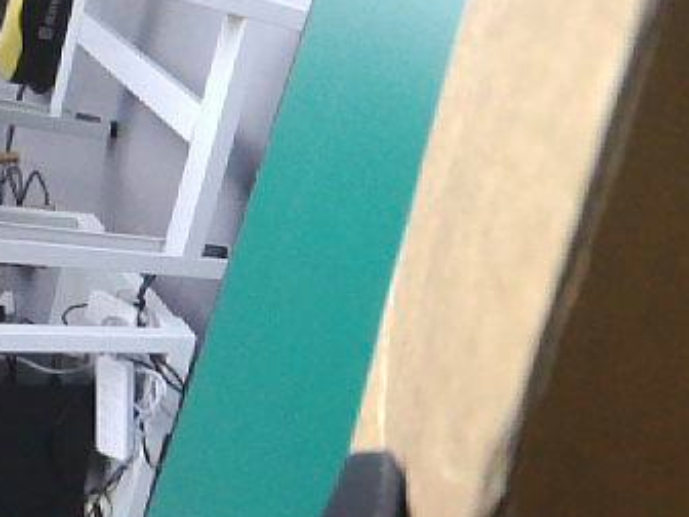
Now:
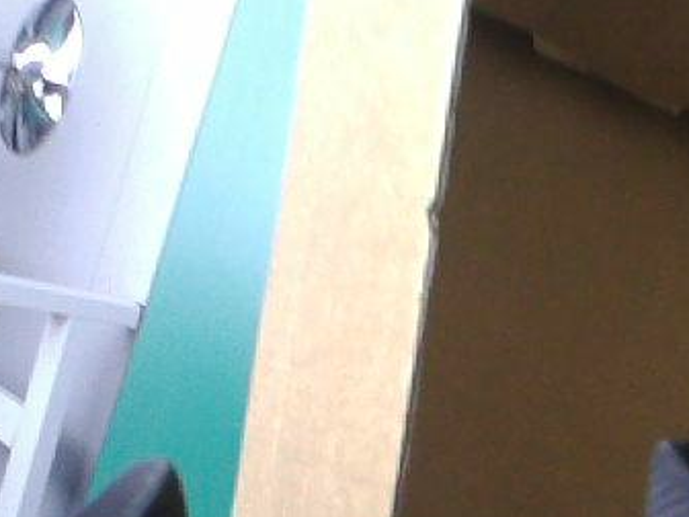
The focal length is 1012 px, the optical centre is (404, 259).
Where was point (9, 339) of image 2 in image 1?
[187, 36]
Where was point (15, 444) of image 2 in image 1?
[194, 138]
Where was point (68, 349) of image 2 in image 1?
[243, 50]
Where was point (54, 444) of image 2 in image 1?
[230, 140]
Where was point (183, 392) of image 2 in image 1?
[347, 106]
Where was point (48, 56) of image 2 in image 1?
out of view
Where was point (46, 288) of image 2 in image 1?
out of view
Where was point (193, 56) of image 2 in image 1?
out of view
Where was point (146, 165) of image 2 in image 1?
out of view
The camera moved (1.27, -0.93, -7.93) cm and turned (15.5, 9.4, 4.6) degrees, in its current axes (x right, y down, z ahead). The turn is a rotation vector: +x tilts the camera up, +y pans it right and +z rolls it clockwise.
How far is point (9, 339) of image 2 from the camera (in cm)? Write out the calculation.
In image 1: (187, 36)
Lens distortion: small
Corrected for the turn = (187, 36) rotated by (-15.5, -9.4, -4.6) degrees = (4, 335)
Shift in x = 4 − 9 = -5 px, too small to triangulate
Estimated depth ≈ 279.7 cm
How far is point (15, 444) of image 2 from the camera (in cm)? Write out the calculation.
In image 1: (194, 138)
Lens distortion: small
Corrected for the turn = (194, 138) rotated by (-15.5, -9.4, -4.6) degrees = (12, 440)
Shift in y = 440 − 444 = -4 px, too small to triangulate
Estimated depth ≈ 244.3 cm
